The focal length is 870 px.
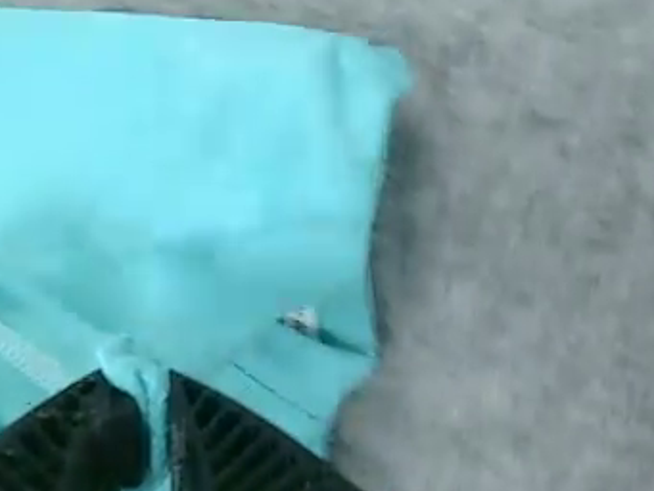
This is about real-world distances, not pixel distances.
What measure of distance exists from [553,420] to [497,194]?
73mm

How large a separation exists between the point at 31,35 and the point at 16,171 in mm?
39

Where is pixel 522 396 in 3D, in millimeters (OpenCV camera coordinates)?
(60, 47, 282)

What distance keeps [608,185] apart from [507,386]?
2.70 inches

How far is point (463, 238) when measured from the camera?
0.898ft

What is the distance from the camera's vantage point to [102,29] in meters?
0.23

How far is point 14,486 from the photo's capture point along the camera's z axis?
3.76 inches

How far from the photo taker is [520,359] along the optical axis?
11.04 inches

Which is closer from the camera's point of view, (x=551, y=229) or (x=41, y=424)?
(x=41, y=424)

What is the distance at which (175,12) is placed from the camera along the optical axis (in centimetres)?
25.5

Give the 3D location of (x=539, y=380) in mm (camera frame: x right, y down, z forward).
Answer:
(65, 42, 282)

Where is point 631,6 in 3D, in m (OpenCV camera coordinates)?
(0.090, -0.072, 0.278)

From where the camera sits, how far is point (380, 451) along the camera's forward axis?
0.28 m

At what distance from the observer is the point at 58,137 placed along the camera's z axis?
226 millimetres

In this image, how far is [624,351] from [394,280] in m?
0.07

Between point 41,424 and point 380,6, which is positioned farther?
point 380,6

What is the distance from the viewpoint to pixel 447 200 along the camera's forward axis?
10.72 inches

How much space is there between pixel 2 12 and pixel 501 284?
167 mm

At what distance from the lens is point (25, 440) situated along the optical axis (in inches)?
4.11

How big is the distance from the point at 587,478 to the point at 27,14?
21.9 centimetres
